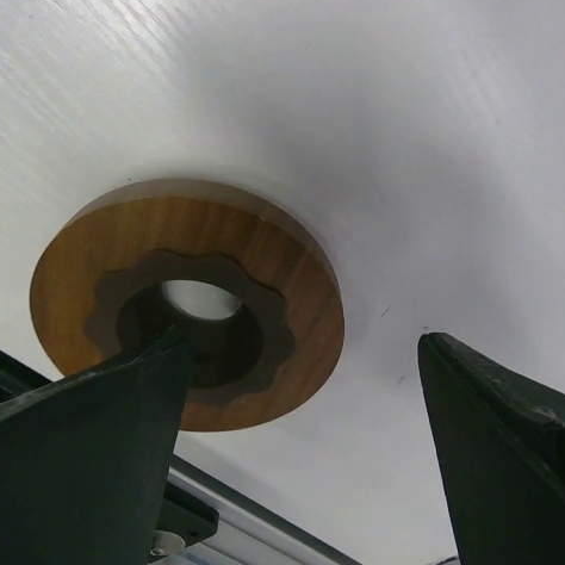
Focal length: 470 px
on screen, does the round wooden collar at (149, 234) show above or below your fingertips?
The round wooden collar at (149, 234) appears above the fingertips in the photo.
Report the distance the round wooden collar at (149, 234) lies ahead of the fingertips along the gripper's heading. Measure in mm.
Counting only the direction the gripper points, the round wooden collar at (149, 234) is ahead of the jaw tips by 10 mm.
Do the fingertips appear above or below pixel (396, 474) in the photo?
In the photo, the fingertips are above pixel (396, 474).
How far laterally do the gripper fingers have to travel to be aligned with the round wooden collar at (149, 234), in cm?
The left-right offset of the round wooden collar at (149, 234) with respect to the end effector is 4.3 cm left.
